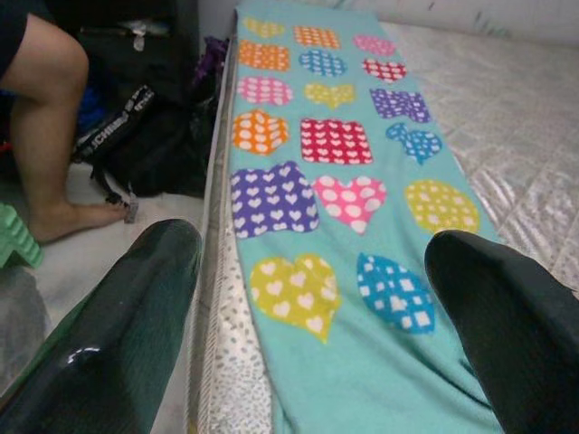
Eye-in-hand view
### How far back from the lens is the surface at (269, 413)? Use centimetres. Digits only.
36.5

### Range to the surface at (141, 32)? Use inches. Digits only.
37.8

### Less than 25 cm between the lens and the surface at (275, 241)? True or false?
false

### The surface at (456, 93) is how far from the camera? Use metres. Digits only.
0.985

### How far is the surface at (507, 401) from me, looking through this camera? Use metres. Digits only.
0.069

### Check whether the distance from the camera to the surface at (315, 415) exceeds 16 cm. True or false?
true

